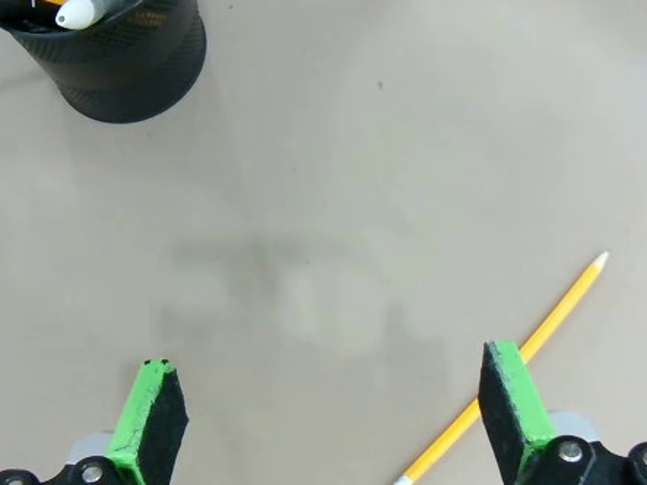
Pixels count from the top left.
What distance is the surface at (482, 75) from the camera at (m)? 0.270 m
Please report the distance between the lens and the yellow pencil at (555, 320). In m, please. 0.257 m
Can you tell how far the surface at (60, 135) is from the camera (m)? 0.237 m
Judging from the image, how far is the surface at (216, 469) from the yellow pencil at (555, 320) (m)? 0.186 m
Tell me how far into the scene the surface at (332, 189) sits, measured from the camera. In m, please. 0.253 m
